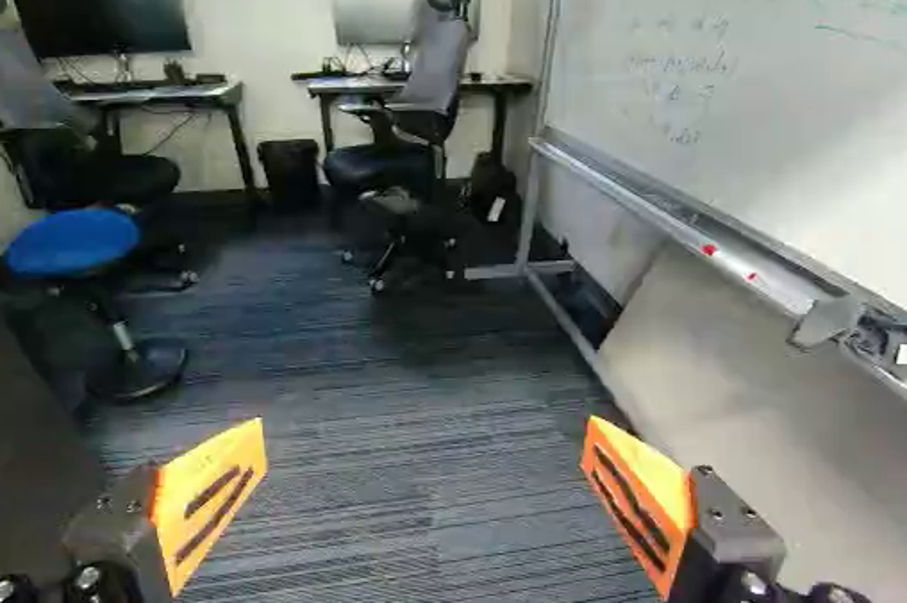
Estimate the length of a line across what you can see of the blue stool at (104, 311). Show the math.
True span ≈ 59.7 cm
Edges: (55, 212), (146, 394)
Span in the image = √((146 - 55)² + (394 - 212)²) = 203 px
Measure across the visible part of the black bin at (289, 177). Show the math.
True span ≈ 42.6 cm
Edges: (288, 141), (290, 211)
Span in the image = √((290 - 288)² + (211 - 141)²) = 70 px
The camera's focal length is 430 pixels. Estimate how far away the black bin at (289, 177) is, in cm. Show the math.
Depth = focal length · true span / span in the image = 430 · 42.6 / 70 = 261.7 cm
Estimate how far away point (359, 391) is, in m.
1.47
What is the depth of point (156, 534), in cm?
11.7
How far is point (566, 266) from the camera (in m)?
2.02
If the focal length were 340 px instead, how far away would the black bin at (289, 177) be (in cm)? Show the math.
Depth = focal length · true span / span in the image = 340 · 42.6 / 70 = 206.9 cm
